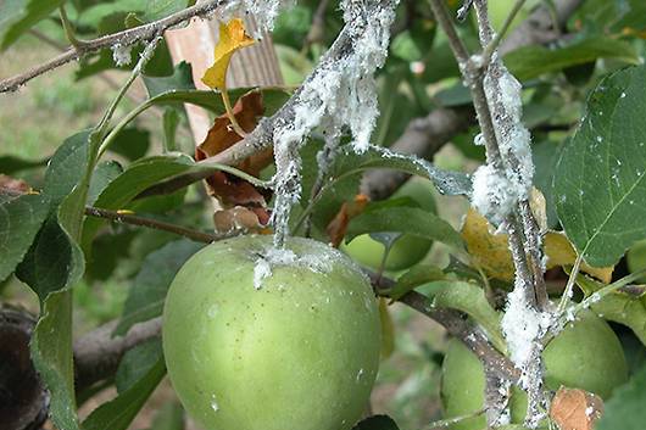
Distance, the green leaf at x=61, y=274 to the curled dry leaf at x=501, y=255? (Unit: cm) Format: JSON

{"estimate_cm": 15.4}

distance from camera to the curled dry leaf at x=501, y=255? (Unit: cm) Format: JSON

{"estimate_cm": 53.2}

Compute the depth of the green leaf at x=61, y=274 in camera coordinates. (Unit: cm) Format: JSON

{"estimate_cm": 48.6}

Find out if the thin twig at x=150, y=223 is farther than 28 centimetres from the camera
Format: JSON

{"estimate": true}

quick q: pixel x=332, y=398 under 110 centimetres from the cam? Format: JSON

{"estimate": true}

